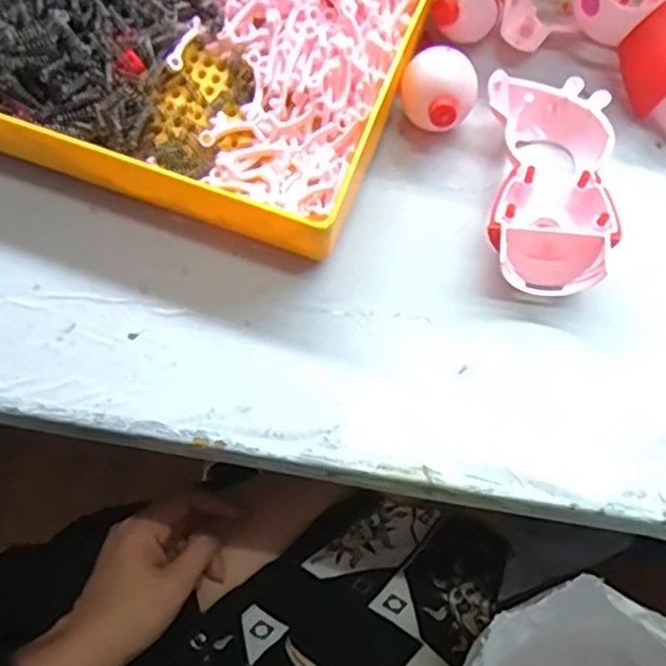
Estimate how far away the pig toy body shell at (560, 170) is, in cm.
31.2
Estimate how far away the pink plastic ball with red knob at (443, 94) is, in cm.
32.0
